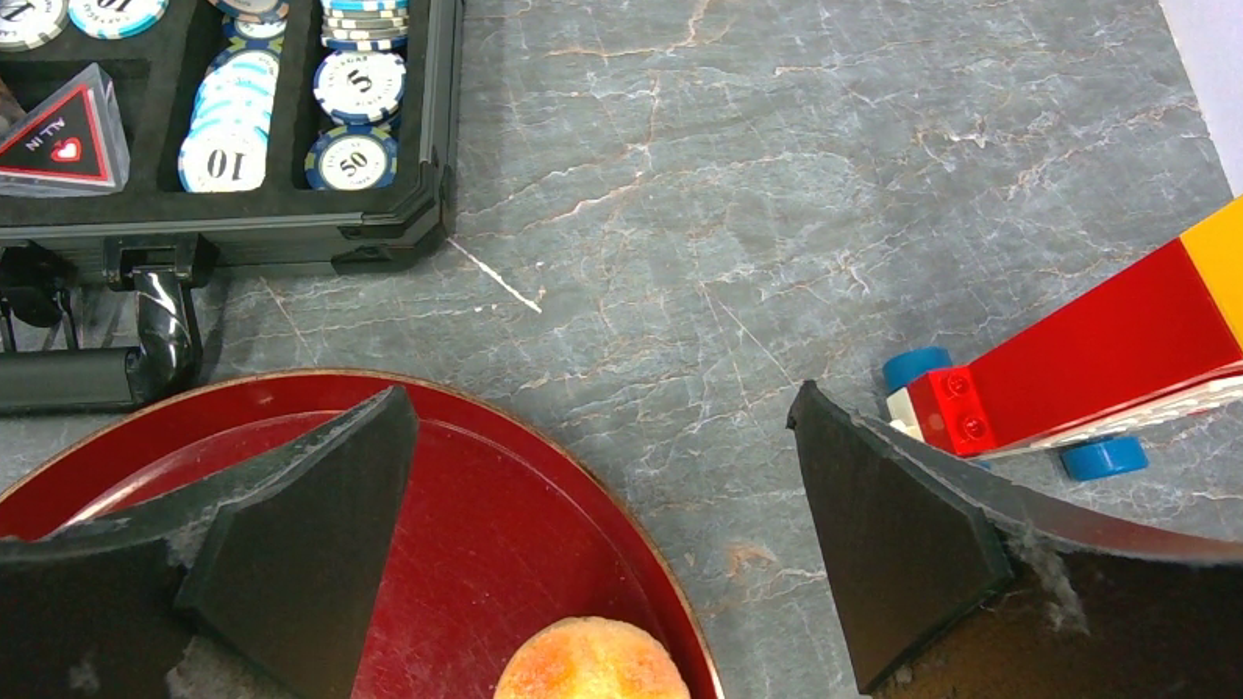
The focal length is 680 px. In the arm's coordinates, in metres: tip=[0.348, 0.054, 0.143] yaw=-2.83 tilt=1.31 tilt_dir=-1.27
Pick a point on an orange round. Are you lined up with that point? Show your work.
Orange round: pixel (592, 659)
Where the gripper would land if lowered straight down: (597, 491)
Gap right in the image ~ -0.002 m
Gap up in the image ~ -0.055 m
Image right, in the arm's axes = (cos(yaw), sin(yaw)) = (cos(-2.83), sin(-2.83)) = (-0.952, -0.307)
Image up, in the arm's axes = (-sin(yaw), cos(yaw)) = (0.307, -0.952)
Move = gap right * image right + gap up * image up = -0.002 * (-0.952, -0.307) + (-0.055) * (0.307, -0.952) = (-0.015, 0.053) m
Target = tip + move = (0.348, 0.054) + (-0.015, 0.053) = (0.333, 0.107) m
Length of the move = sqrt((-0.015)**2 + 0.053**2) = 0.055 m
Lined up (within 0.02 m)? 0.055 >= 0.02, so no
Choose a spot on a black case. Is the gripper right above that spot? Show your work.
Black case: pixel (142, 239)
Where the gripper would land if lowered straight down: (597, 491)
Gap right in the image ~ -0.175 m
Gap up in the image ~ 0.089 m
Image right, in the arm's axes = (cos(yaw), sin(yaw)) = (cos(-2.83), sin(-2.83)) = (-0.952, -0.307)
Image up, in the arm's axes = (-sin(yaw), cos(yaw)) = (0.307, -0.952)
Move = gap right * image right + gap up * image up = -0.175 * (-0.952, -0.307) + 0.089 * (0.307, -0.952) = (0.194, -0.031) m
Target = tip + move = (0.348, 0.054) + (0.194, -0.031) = (0.542, 0.023) m
Length of the move = sqrt(0.194**2 + (-0.031)**2) = 0.196 m
Lined up (within 0.02 m)? 0.196 >= 0.02, so no
